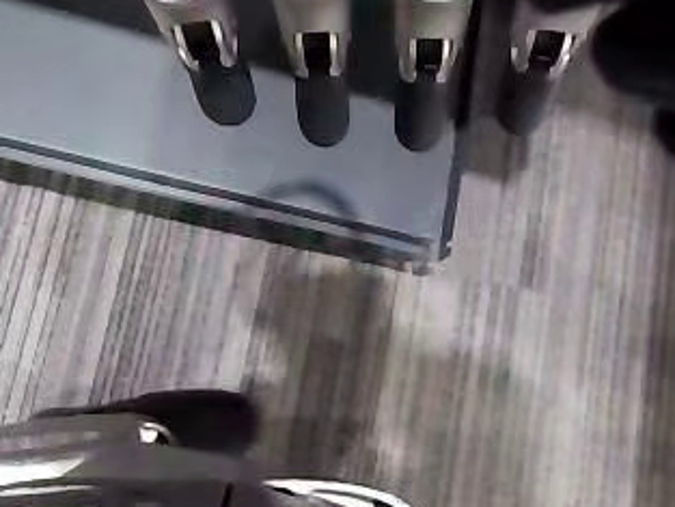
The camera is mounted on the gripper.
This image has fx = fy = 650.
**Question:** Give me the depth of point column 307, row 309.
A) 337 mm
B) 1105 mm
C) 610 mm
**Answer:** C) 610 mm

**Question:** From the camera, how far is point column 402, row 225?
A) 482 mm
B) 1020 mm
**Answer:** A) 482 mm

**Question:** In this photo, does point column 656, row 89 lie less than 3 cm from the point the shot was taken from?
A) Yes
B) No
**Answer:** B) No

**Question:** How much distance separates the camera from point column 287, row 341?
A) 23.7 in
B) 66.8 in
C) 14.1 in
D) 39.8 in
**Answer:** A) 23.7 in

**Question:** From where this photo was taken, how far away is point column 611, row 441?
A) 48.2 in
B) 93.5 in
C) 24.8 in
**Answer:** C) 24.8 in

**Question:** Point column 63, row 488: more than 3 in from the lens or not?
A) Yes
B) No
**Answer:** A) Yes

